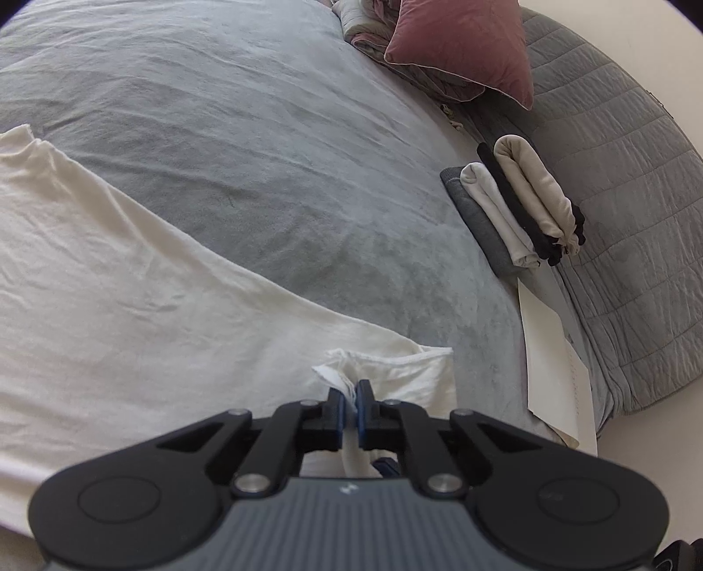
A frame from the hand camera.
Question: Let me know the depth of the point at column 343, row 76. Report lengths in inches. Format: JSON
Answer: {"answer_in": 18.4}

Question: I'm trying to figure out if the point at column 321, row 223 or the point at column 472, row 132 is closer to the camera. Which? Format: JSON
Answer: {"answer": "point at column 321, row 223"}

Question: Find out if the point at column 400, row 340 is farther than 13 inches from the camera
Format: JSON
Answer: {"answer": false}

Question: Depth reading at the point at column 337, row 87? Report lengths in inches. Format: JSON
Answer: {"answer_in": 16.7}

Question: Is the point at column 552, row 168 further back in the scene than the point at column 128, row 200? Format: JSON
Answer: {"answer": true}

